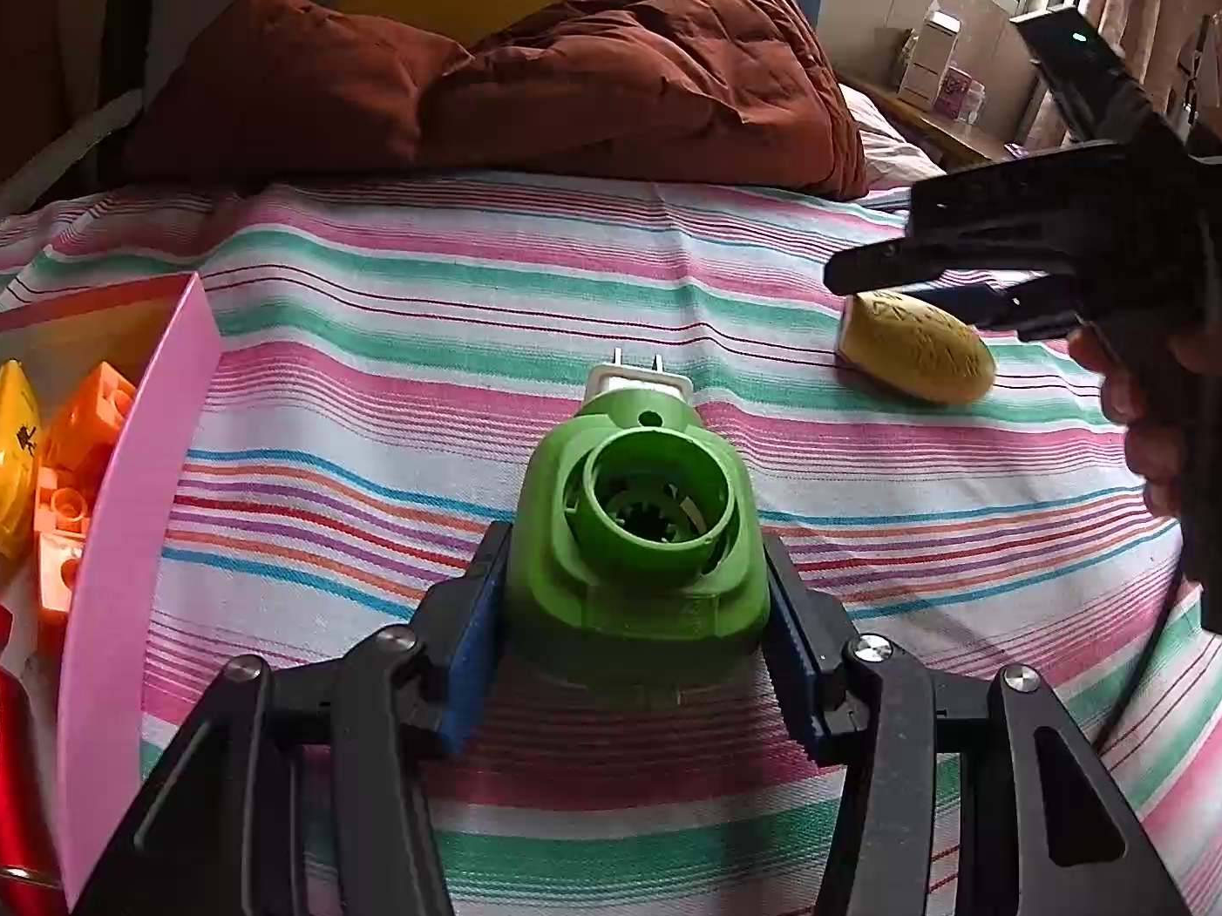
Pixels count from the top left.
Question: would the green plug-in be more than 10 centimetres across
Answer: No.

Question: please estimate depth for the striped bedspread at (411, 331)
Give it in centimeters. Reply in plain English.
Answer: It's 16 centimetres away.

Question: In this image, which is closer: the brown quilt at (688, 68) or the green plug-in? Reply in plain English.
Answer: The green plug-in is in front.

